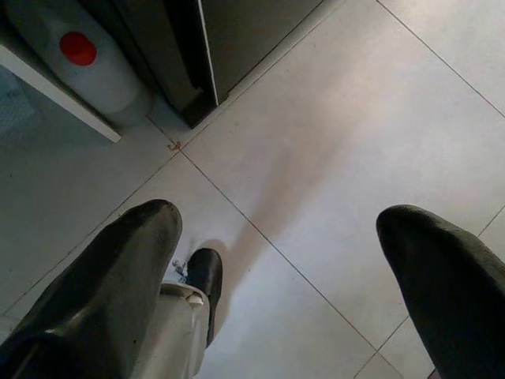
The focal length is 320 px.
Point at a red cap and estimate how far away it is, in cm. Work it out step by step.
Pixel: (87, 58)
Edges: (68, 59), (88, 38)
Apparent span = √((88 - 68)² + (59 - 38)²) = 29 px
Actual span ≈ 4.3 cm
Depth = focal length × actual span / apparent span = 320 × 4.3 / 29 = 47.4 cm
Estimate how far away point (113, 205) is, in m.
0.665
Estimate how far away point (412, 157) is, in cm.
70.9
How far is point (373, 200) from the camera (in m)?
0.690
